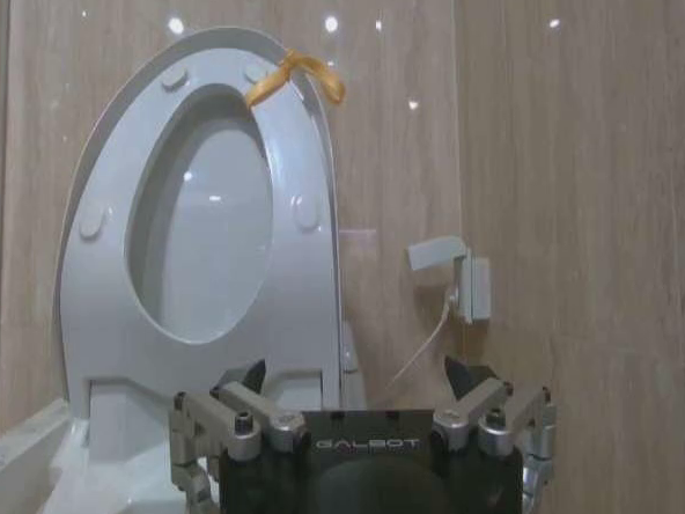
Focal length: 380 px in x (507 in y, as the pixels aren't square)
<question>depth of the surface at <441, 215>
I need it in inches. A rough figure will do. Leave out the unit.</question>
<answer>32</answer>
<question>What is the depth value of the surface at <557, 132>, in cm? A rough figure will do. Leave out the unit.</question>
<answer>45</answer>
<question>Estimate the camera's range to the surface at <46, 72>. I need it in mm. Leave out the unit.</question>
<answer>871</answer>
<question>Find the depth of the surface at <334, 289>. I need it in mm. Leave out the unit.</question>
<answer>475</answer>
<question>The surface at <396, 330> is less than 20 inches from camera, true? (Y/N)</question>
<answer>N</answer>
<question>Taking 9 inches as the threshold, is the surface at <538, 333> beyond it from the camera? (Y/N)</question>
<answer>Y</answer>
